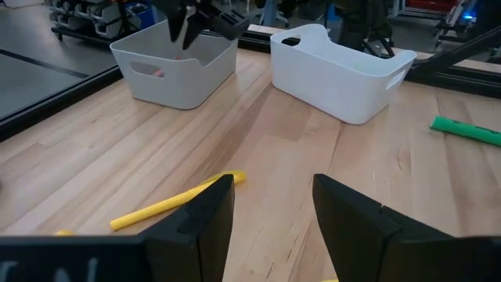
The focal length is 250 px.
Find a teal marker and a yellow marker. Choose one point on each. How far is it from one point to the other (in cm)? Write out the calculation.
Teal marker: pixel (468, 130), depth ≈ 34.7 cm
Yellow marker: pixel (126, 222), depth ≈ 23.4 cm
Offset in the image plane ≈ 42.6 cm
Depth offset = 34.7 - 23.4 = 11.3 cm
Straight-line distance = sqrt(offset in the image plane^2 + depth offset^2) = sqrt(42.6^2 + 11.3^2) = 44.1 cm
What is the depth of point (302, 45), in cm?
47.3
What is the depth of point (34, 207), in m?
0.248
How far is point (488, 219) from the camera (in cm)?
25.3
